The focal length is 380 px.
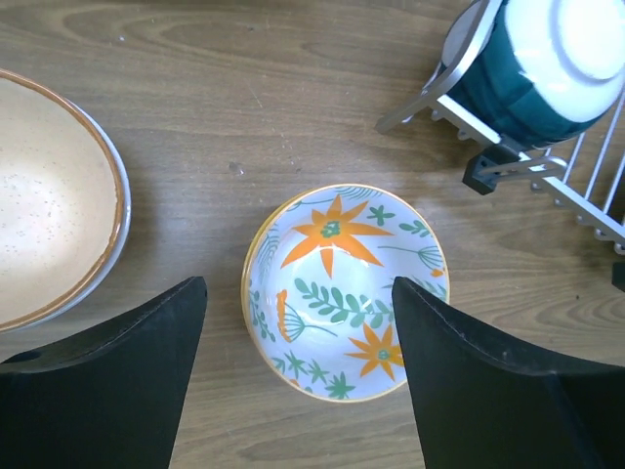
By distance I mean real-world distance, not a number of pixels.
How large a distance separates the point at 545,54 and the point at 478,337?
0.193 metres

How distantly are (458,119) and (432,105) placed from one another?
0.061 feet

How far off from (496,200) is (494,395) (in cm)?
28.5

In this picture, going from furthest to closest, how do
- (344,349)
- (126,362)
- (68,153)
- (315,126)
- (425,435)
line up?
(315,126)
(344,349)
(68,153)
(425,435)
(126,362)

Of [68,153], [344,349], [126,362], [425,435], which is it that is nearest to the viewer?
[126,362]

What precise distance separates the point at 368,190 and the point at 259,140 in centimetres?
9.5

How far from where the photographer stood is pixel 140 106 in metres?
0.245

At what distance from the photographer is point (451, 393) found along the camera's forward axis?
0.088 m

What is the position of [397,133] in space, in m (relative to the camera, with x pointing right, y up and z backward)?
(0.064, 0.082, -0.296)

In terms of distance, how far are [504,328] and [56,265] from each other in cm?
32.1

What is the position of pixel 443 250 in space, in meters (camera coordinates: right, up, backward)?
(0.102, -0.009, -0.303)

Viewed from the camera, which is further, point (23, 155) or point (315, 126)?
point (315, 126)

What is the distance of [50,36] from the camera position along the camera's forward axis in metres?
0.232

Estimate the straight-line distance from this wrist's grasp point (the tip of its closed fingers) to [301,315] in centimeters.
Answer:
10.1

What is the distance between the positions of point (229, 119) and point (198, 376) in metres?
0.173

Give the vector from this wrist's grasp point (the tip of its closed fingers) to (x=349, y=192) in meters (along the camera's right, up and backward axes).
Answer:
(0.025, 0.045, -0.066)

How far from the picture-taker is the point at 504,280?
31.7cm

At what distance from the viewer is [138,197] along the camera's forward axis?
243 millimetres

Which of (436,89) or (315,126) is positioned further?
(315,126)

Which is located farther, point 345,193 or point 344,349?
point 344,349

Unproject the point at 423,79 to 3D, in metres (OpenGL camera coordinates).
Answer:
(0.086, 0.127, -0.303)

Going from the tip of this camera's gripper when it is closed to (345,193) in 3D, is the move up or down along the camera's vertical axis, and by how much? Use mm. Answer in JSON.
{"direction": "up", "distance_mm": 44}

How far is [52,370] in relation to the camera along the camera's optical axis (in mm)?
63

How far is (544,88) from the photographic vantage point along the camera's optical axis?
0.211 meters

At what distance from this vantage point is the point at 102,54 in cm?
24.0

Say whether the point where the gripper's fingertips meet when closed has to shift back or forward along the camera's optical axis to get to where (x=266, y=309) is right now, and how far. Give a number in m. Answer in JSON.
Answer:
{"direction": "forward", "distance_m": 0.066}

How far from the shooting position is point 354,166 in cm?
28.5
